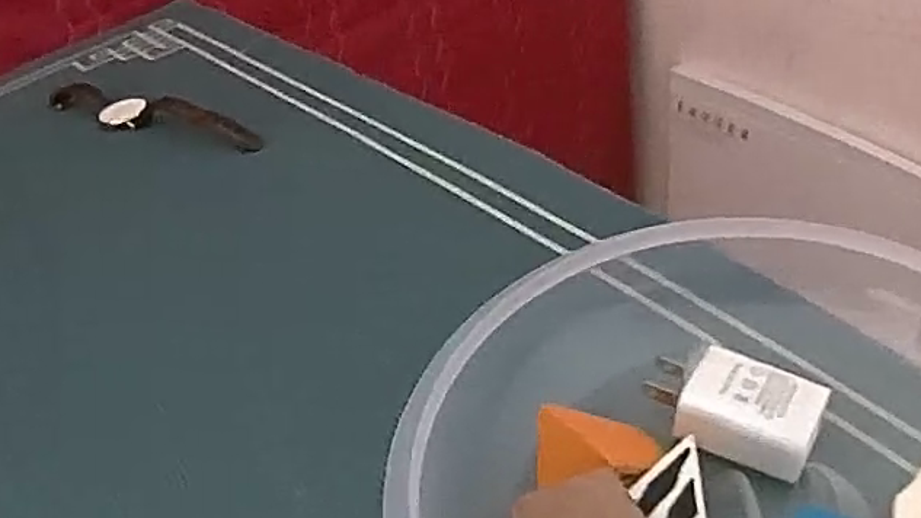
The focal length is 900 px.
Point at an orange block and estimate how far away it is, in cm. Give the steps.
Pixel: (573, 441)
Opposite edges: (538, 445), (661, 449)
Size in the image = sqrt((661 - 538)^2 + (449 - 445)^2) = 123 px
Real size: about 3.3 cm
Distance from the camera = focal length * real size / size in the image = 900 * 3.3 / 123 = 24.1 cm
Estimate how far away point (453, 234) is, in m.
0.361
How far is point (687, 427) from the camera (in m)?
0.244
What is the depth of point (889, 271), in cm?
27.2
